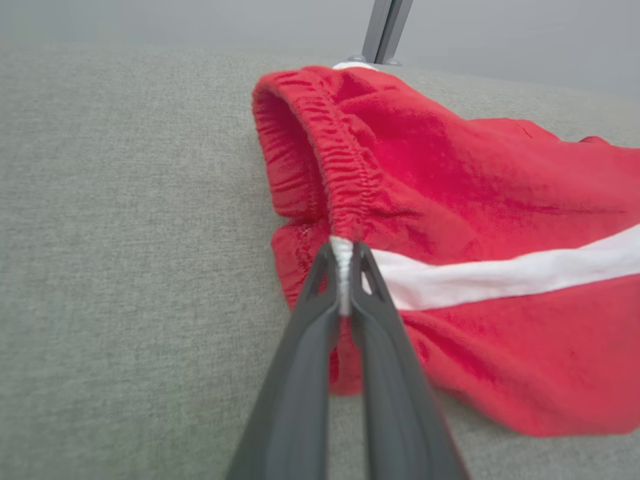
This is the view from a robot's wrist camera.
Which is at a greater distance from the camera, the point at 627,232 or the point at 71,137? the point at 71,137
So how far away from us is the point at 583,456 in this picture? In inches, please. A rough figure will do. 5 in
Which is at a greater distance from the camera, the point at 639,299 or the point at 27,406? the point at 639,299
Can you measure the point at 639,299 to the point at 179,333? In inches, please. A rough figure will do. 9 in
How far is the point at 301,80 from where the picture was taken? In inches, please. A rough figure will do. 5 in
